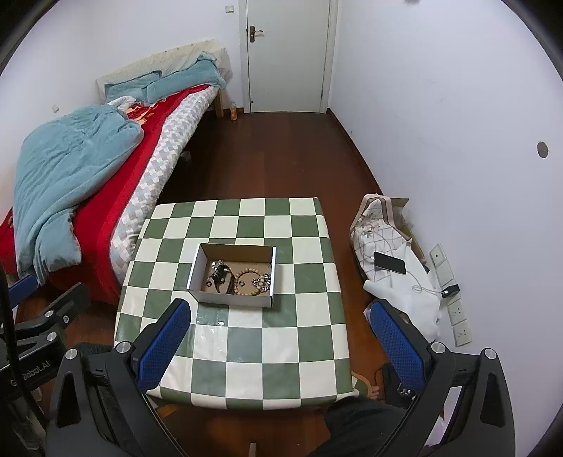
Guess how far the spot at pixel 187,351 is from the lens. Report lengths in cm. ~40.5 cm.
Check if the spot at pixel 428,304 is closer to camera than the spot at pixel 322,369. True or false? False.
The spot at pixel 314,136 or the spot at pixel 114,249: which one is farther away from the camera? The spot at pixel 314,136.
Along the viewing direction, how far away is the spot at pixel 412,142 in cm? ~87.2 cm.
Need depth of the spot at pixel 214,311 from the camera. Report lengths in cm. ~46.7 cm.
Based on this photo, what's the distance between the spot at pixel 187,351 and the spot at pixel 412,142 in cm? ~123.5 cm.
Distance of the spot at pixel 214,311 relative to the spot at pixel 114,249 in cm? ~39.9 cm.
